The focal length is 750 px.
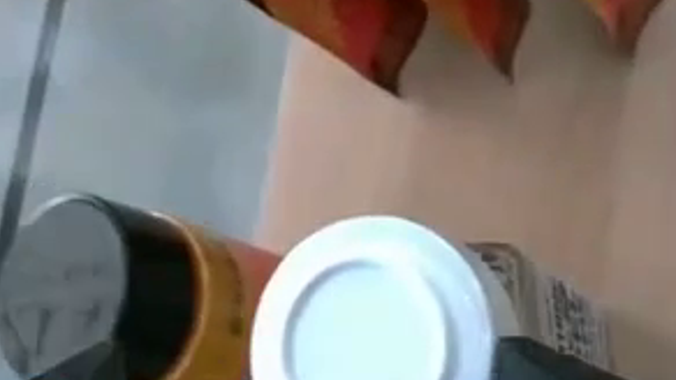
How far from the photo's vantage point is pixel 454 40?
253mm

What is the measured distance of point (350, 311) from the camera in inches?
4.86

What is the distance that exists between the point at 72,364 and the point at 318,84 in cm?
19.8

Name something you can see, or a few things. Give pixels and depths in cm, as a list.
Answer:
- white-lidded jar [369, 351]: 12.0 cm

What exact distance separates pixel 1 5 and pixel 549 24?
2.183 m

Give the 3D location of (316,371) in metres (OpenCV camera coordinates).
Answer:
(-0.004, 0.030, 0.123)

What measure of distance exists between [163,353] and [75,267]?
0.087ft

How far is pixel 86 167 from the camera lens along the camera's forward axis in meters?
1.727

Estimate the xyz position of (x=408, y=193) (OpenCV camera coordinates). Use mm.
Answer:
(22, 2, 248)

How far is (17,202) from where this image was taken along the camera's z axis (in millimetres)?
1824

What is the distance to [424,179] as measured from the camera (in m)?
0.246

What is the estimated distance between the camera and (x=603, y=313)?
207 millimetres

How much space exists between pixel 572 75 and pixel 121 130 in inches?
62.20

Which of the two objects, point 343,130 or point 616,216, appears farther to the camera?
point 343,130

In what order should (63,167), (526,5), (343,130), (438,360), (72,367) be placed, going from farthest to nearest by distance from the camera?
(63,167)
(343,130)
(526,5)
(438,360)
(72,367)

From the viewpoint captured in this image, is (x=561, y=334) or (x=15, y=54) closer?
(x=561, y=334)

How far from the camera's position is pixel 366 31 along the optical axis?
0.237 meters

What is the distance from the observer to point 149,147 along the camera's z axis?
1644mm
